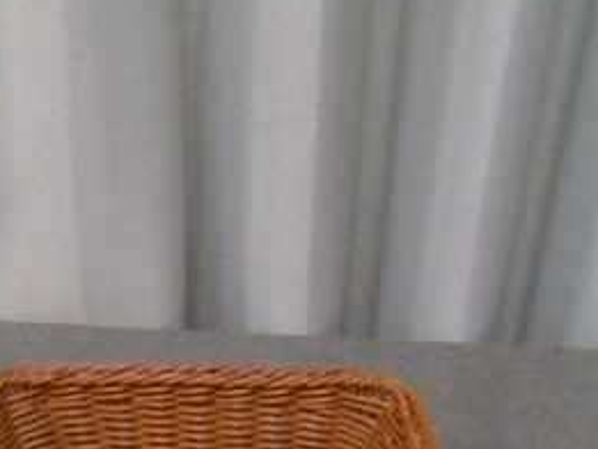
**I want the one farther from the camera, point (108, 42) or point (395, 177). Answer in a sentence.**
Of the two, point (108, 42) and point (395, 177), the farther is point (395, 177).

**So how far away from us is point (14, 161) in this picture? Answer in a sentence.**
Looking through the camera, point (14, 161) is about 616 mm away.

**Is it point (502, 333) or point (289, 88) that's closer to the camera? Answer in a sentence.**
Comparing point (502, 333) with point (289, 88), the nearer to the camera is point (289, 88).

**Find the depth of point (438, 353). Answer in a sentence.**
Point (438, 353) appears at a camera distance of 657 mm.

